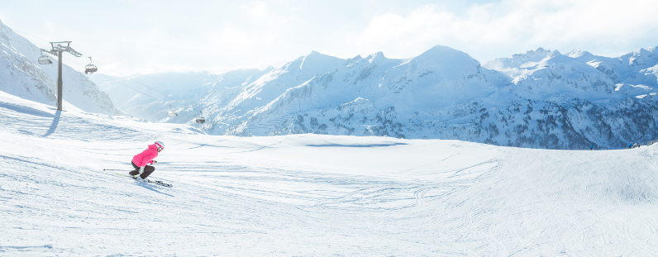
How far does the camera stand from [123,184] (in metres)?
7.51

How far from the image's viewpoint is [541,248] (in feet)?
25.0

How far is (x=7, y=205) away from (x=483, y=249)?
30.0ft

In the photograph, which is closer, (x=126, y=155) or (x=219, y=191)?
(x=219, y=191)

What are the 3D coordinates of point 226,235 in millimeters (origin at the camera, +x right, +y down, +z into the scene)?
(-1916, 2001, 5746)

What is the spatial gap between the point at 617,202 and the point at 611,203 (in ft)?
1.55

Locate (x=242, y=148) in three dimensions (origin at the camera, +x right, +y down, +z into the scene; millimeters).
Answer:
(-5925, 1361, 21000)

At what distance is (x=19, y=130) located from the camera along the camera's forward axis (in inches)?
679

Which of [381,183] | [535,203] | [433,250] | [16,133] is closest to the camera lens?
[433,250]

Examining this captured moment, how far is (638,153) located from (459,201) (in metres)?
13.6

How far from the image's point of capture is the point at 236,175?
41.2 feet

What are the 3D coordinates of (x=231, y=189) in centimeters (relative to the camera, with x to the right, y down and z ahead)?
(-327, 206, 1030)

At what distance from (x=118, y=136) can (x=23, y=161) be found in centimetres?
1463

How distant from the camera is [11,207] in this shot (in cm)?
446

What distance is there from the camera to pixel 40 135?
55.4ft

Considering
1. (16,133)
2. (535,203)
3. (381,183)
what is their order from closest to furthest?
(535,203) → (381,183) → (16,133)

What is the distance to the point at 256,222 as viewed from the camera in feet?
23.1

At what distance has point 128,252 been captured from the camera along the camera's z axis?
411 cm

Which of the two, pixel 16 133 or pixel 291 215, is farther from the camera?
pixel 16 133

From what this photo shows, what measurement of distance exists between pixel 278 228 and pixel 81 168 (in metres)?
5.84

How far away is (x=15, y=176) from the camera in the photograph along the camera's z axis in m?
5.69

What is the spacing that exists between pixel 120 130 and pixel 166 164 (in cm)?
1085

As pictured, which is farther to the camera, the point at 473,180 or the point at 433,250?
the point at 473,180
